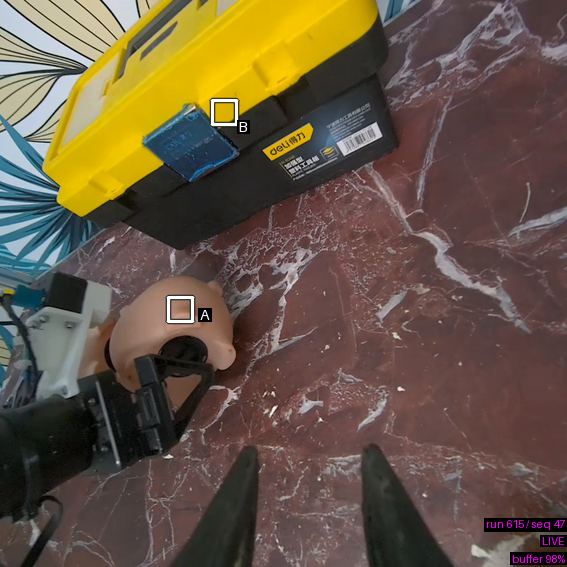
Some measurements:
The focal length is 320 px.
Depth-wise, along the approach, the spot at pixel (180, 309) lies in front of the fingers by 0.19 m.
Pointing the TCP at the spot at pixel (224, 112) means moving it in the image up.
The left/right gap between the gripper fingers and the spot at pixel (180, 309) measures 0.12 m left.
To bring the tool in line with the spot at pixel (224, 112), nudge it left.
